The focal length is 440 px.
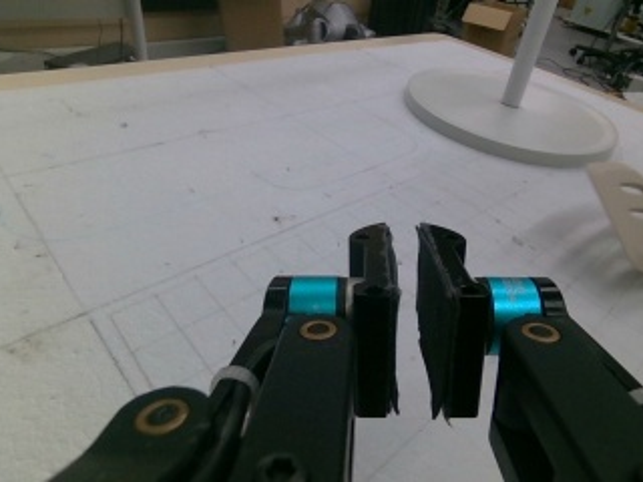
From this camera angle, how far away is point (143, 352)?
7.09 inches

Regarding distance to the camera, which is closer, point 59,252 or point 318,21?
point 59,252

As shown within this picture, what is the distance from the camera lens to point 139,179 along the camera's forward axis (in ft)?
0.91

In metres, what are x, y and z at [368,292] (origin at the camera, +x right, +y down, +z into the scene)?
(0.009, 0.009, 0.078)

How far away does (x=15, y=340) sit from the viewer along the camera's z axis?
0.18 m

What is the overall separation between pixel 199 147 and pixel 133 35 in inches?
74.15

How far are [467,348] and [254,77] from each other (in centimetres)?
41.2

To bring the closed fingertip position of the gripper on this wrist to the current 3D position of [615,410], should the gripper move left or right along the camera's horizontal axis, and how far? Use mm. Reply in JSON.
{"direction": "right", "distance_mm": 17}

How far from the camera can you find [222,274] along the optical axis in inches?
8.60

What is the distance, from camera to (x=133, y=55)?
2.04 meters

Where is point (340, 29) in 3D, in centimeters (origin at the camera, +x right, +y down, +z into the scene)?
(11.6, -123.9, 254.2)

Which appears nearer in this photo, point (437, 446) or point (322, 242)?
point (437, 446)

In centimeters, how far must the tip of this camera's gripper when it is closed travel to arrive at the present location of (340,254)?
12.6

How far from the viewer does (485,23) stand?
279.9 cm

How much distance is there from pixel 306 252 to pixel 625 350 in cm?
16.7

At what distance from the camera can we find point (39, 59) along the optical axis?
82.94 inches

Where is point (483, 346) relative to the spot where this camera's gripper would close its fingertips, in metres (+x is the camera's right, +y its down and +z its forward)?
(0.009, 0.012, -0.035)

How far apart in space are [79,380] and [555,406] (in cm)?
16.9

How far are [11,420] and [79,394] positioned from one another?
20 mm

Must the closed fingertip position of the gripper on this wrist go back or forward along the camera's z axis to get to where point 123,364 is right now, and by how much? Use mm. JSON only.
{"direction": "forward", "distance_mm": 63}

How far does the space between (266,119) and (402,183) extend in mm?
132

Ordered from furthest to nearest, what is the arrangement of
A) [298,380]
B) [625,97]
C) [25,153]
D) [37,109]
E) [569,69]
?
[569,69] → [625,97] → [37,109] → [25,153] → [298,380]

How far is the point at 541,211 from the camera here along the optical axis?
291mm

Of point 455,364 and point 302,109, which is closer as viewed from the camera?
point 455,364

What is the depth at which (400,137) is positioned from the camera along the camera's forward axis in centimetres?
36.0

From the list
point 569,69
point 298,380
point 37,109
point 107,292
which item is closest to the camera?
point 298,380

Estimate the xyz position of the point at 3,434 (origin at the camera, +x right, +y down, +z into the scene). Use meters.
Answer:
(-0.104, 0.064, 0.152)
